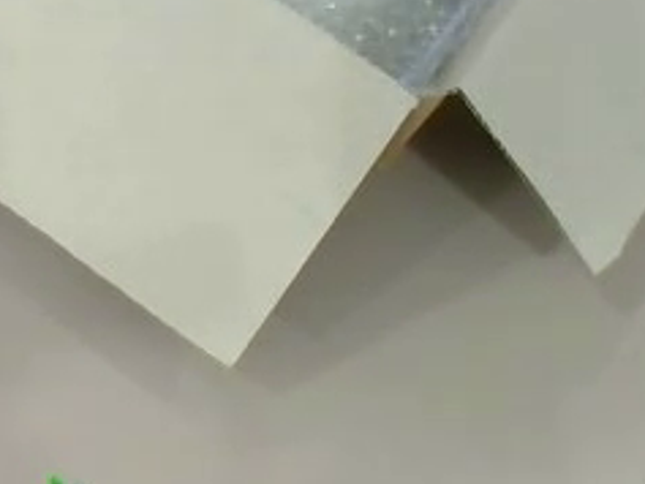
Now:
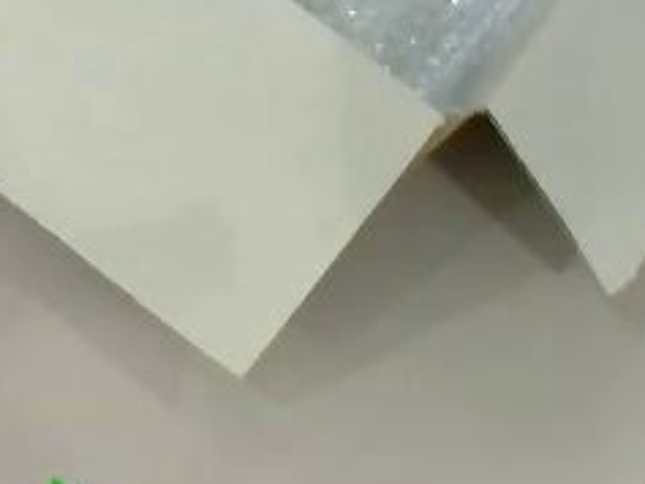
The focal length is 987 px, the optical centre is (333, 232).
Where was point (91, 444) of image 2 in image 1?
[90, 447]
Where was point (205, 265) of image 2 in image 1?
[192, 257]
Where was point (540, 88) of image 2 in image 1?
[513, 69]
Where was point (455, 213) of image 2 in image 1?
[441, 201]
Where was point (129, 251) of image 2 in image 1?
[117, 247]
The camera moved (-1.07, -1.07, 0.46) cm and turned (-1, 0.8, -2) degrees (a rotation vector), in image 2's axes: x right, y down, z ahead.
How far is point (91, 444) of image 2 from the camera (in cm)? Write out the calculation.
Match in image 1: (90, 447)
Lens distortion: too large to triangulate
Depth by eye ≈ 39.0 cm
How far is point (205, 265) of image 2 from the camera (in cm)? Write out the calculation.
Match in image 1: (192, 257)
Lens distortion: small
With the camera's turn undone = (192, 257) rotated by (1, -0.8, 2) degrees = (177, 235)
Shift in y = 235 - 265 = -30 px
Pixels from centre = 235 - 232 = 3 px
Depth = (focal length * move down - pixels from centre * move ahead) / shift = (987 * (-1.07) - 3 * 0.46) / (-30) = (-1056.09 - 1.38) / (-30) = -1057.47 / (-30) = 35.2 cm
